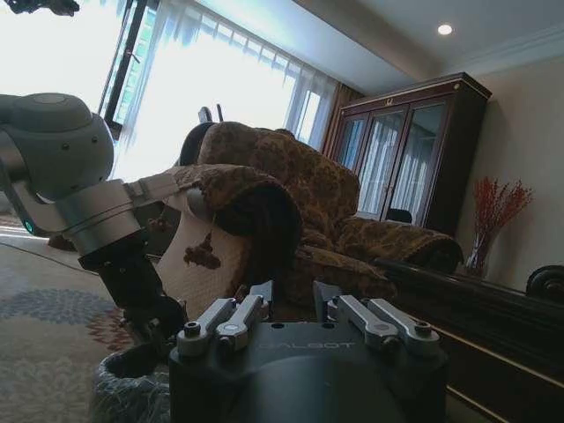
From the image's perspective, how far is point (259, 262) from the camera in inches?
43.52

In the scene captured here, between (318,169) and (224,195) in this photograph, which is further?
(318,169)

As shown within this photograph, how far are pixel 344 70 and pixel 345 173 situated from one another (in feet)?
7.222

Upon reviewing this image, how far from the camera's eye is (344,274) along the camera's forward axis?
120.3 cm

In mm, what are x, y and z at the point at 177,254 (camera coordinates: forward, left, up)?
(1550, 449, -182)

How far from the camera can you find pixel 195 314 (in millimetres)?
1181

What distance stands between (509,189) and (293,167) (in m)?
1.884

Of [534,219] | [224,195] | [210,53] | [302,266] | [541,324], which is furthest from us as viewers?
[210,53]

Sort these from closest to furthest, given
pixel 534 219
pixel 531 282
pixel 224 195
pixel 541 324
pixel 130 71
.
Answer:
pixel 541 324 → pixel 224 195 → pixel 531 282 → pixel 534 219 → pixel 130 71

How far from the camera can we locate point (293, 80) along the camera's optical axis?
12.795 feet

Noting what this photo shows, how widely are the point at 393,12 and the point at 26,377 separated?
3.414 metres

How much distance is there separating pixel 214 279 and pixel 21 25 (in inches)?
118.30

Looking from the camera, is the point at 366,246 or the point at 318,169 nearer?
the point at 366,246

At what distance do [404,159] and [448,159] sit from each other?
0.417 meters

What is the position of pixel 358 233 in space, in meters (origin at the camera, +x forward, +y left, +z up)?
(1.810, -0.422, -0.101)

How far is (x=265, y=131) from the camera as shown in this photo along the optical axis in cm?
177.9

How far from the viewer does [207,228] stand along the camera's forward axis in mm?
1187

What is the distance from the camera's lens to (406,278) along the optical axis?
2.397 ft

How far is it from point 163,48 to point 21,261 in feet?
7.806

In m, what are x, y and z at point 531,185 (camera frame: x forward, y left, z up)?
(2.523, -1.878, 0.209)

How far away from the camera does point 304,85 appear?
13.012ft

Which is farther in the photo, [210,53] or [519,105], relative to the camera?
[210,53]

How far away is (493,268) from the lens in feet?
8.521
